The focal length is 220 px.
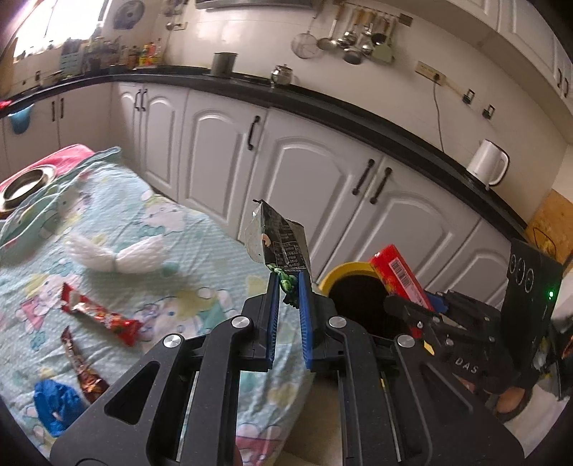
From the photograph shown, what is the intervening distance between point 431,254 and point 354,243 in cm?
29.0

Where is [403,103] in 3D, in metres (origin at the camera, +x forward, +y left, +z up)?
(0.876, -0.598, 0.636)

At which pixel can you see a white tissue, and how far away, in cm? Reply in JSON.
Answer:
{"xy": [118, 256], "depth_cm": 20.0}

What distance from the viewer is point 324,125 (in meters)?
0.60

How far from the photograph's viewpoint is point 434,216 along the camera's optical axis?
0.58 meters

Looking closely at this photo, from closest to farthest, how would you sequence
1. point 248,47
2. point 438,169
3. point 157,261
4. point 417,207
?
point 157,261, point 438,169, point 417,207, point 248,47

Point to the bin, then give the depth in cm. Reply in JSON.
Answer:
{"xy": [344, 276], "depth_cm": 41.7}

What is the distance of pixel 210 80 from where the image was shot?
0.65 meters

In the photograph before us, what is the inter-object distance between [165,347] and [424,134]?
1.24 metres

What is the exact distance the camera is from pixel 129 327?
159 mm

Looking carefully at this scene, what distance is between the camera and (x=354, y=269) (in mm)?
426

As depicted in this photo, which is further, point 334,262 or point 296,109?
point 334,262

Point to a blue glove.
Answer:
(57, 405)

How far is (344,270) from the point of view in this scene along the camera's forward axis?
0.41 meters

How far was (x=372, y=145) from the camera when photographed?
0.57 metres

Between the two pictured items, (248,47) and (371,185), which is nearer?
(371,185)

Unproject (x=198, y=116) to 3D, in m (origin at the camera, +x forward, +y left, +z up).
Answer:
(0.764, 0.356, 0.453)

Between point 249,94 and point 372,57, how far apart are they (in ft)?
2.41

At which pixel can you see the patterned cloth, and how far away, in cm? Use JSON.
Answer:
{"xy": [172, 251], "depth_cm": 26.6}

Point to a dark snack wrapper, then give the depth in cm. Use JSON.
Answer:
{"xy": [278, 240], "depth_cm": 14.2}

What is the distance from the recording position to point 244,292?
25.8 cm

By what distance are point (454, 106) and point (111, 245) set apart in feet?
4.49
